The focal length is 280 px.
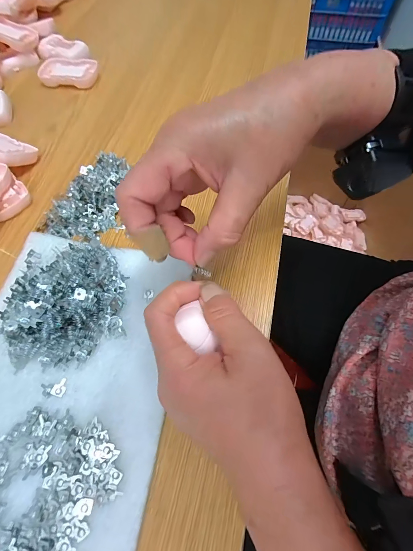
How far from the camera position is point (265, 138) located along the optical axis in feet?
0.508

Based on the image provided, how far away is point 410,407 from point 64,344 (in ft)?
0.946

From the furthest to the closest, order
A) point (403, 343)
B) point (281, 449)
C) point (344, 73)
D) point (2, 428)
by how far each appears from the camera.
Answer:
1. point (403, 343)
2. point (2, 428)
3. point (344, 73)
4. point (281, 449)

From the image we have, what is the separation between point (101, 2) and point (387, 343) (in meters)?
0.891

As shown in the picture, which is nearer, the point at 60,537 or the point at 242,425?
the point at 242,425

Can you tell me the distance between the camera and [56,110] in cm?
43.4

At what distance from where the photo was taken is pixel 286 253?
495 millimetres

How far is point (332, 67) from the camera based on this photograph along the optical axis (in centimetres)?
16.9

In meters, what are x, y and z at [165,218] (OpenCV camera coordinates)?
(-0.026, -0.036, 0.182)

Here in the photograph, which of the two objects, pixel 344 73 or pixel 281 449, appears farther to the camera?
pixel 344 73

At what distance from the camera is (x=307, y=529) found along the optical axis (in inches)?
5.48

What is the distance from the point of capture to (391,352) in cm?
26.7

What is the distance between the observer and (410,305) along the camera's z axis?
26.7cm

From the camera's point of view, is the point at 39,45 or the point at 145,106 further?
the point at 39,45

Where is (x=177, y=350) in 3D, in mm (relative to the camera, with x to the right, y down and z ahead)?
(-17, 45, 170)

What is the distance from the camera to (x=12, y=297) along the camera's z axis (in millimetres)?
270

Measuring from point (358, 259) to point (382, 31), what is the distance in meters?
1.853

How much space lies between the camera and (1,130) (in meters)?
0.411

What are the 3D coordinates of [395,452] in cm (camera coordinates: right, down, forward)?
(14.8, 13.8, 22.3)

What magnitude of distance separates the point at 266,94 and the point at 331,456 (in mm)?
326

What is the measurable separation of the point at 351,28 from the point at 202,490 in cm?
217.1

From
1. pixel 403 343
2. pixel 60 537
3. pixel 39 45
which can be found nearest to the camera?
pixel 60 537

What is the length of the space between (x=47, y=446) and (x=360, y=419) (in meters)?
0.276
